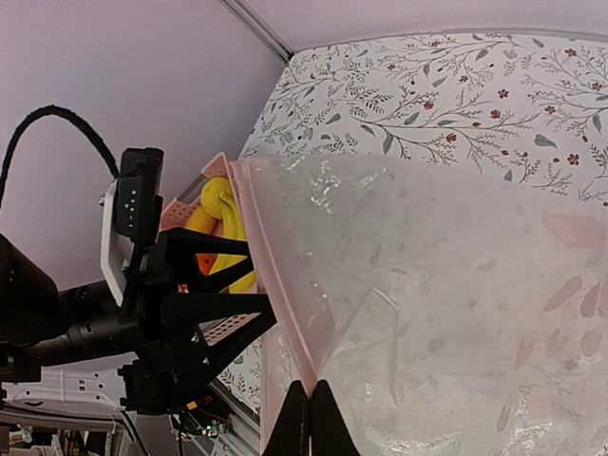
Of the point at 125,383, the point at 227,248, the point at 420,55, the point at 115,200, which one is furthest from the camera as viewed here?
the point at 420,55

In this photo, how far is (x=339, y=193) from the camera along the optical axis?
48.6 cm

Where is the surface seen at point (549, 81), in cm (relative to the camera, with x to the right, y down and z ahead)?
(34.5, -20.5, 33.5)

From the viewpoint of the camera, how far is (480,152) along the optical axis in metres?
0.373

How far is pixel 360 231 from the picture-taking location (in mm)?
442

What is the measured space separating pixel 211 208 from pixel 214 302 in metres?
0.417

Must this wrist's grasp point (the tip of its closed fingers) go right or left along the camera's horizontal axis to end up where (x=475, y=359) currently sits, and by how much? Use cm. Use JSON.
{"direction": "right", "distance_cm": 18.3}

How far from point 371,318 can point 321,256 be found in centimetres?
12.1

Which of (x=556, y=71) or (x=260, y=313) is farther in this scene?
(x=556, y=71)

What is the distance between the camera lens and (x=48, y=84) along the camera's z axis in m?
0.403

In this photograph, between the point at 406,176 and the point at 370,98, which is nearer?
the point at 406,176

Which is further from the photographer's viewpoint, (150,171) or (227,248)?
(227,248)

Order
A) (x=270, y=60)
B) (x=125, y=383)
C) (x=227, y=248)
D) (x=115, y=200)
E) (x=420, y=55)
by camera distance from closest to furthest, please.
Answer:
(x=115, y=200), (x=227, y=248), (x=125, y=383), (x=420, y=55), (x=270, y=60)

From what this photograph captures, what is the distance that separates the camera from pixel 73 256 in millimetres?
509

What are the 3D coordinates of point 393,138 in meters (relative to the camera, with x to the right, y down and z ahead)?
(0.133, -0.133, 0.463)

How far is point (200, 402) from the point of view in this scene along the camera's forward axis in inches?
18.11

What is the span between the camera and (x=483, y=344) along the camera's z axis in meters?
0.298

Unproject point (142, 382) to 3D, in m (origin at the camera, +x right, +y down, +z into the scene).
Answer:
(-0.244, 0.233, 0.404)

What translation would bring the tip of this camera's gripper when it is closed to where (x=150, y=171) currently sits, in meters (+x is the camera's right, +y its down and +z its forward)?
(-0.087, -0.083, 0.070)

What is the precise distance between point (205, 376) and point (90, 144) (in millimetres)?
515

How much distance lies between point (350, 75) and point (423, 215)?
33.1 centimetres

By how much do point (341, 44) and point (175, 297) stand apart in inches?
25.51

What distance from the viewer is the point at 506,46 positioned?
0.391 metres

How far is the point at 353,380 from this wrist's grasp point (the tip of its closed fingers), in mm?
309

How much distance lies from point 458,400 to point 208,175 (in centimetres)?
54.4

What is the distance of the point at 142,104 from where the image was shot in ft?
1.807

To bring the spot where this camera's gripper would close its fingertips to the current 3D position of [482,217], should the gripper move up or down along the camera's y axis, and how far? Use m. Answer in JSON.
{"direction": "up", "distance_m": 0.064}
